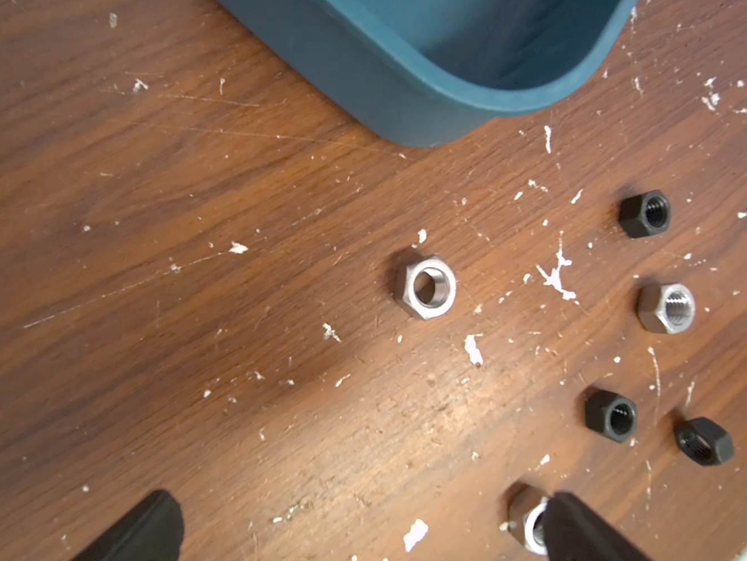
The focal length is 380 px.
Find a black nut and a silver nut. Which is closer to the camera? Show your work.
Black nut: at (646, 209), depth ≈ 20.1 cm
Silver nut: at (425, 294), depth ≈ 17.1 cm
Depths: 17.1 < 20.1
Closer to the camera: silver nut
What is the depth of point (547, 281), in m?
0.190
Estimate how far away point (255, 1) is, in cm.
12.3
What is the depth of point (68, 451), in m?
0.136
